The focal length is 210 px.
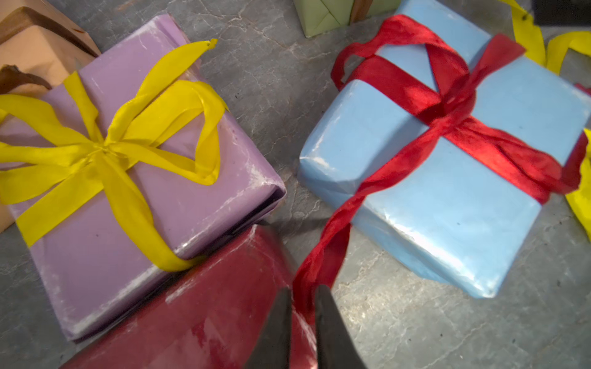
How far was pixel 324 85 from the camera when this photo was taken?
210mm

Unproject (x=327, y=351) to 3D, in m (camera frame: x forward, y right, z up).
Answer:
(0.061, 0.009, -0.047)

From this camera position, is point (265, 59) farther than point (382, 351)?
Yes

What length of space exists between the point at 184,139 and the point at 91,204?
6.3 centimetres

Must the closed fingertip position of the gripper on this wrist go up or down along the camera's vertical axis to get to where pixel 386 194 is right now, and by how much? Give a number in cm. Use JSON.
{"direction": "up", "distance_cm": 4.4}

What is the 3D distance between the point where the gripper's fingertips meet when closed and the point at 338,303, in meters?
0.107

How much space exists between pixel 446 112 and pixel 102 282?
0.698 feet

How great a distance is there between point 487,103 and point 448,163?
4.5cm

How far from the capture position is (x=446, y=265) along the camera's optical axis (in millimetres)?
113

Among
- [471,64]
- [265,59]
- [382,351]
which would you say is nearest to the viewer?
[471,64]

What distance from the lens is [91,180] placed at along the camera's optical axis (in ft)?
0.386

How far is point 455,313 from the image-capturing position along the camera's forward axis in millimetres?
180

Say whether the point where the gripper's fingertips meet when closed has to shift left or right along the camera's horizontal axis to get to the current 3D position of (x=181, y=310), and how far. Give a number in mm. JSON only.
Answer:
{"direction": "left", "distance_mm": 60}

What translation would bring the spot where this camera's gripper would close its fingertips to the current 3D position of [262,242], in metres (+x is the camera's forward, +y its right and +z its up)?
(0.021, -0.020, 0.018)

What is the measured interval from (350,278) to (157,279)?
5.76 inches

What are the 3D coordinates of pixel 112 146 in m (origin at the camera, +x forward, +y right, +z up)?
(0.116, -0.104, 0.019)

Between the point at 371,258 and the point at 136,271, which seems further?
the point at 371,258

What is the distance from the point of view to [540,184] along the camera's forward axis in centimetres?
11.4

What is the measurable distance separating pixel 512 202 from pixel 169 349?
19.4 cm

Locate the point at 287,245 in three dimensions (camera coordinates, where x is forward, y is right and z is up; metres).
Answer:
(0.190, -0.010, -0.054)

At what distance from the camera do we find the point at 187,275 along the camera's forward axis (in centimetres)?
11.8

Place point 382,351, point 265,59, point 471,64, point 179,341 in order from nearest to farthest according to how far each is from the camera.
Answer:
point 179,341 → point 471,64 → point 382,351 → point 265,59

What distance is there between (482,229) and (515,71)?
97mm

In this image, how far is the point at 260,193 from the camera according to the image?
0.388ft

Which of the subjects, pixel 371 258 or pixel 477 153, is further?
pixel 371 258

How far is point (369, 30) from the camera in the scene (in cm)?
21.7

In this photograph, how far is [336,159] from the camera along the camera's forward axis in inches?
4.79
